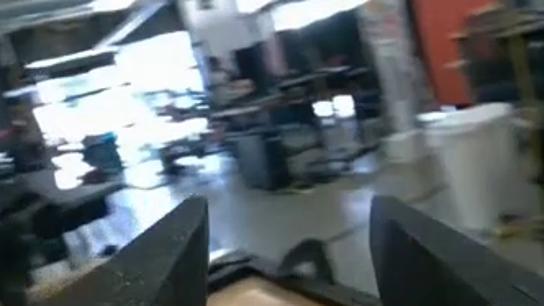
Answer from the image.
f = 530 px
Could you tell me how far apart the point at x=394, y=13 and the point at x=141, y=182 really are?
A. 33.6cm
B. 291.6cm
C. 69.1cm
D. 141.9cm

B

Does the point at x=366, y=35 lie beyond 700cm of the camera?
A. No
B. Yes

A

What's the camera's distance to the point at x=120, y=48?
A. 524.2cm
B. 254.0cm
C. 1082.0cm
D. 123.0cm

A

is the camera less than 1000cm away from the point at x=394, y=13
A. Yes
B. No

A

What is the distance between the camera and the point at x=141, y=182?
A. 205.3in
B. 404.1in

A

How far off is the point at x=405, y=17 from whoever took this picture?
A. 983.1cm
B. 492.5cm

B

